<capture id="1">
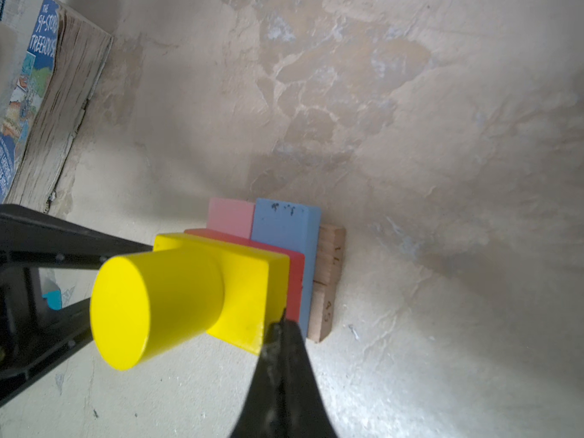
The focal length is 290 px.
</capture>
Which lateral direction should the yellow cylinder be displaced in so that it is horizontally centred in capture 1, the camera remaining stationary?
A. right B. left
A. right
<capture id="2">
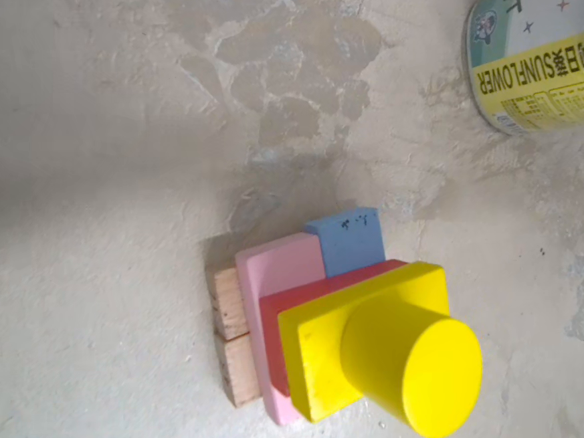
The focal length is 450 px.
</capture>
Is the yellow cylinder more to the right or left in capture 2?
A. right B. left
A. right
